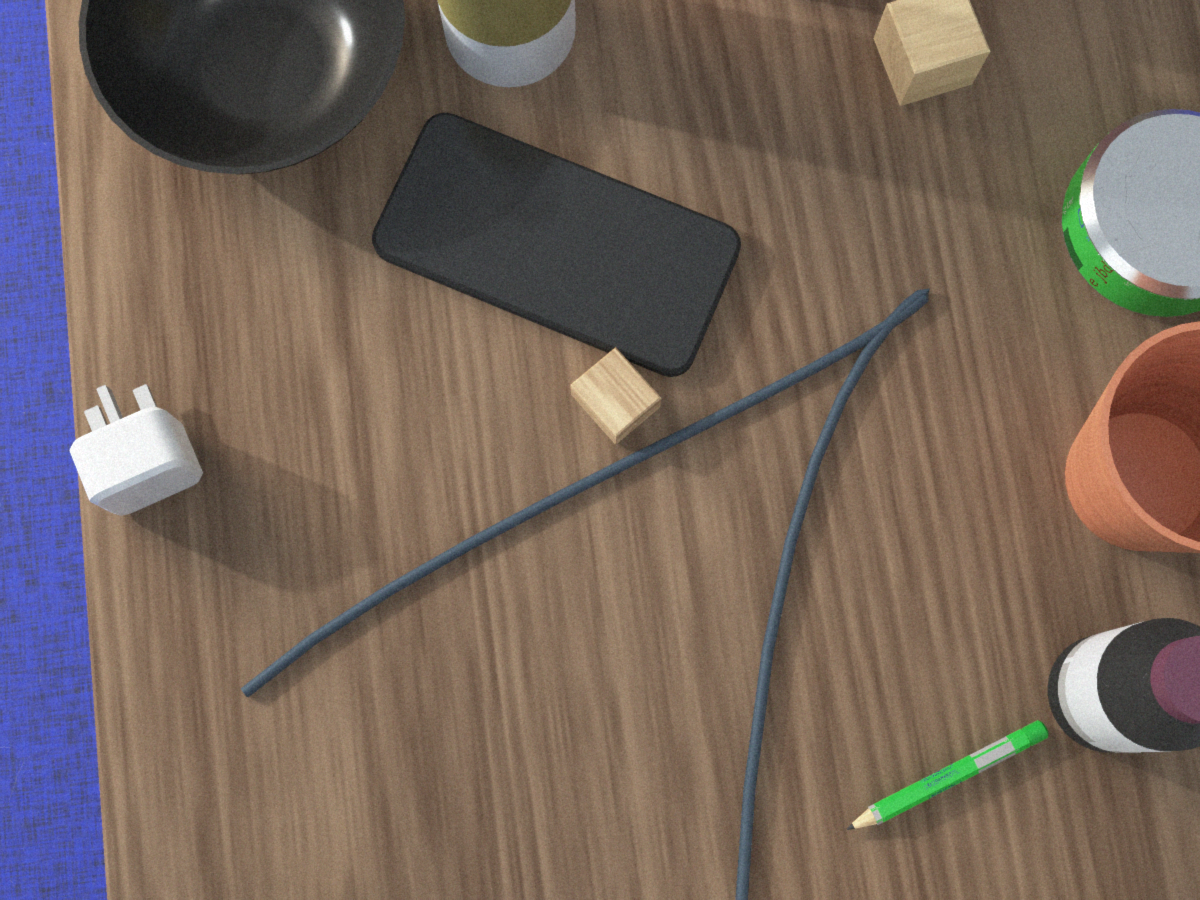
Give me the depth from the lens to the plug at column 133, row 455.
approx. 61.4 cm
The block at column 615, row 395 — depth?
approx. 64.3 cm
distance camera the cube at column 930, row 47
approx. 65.8 cm
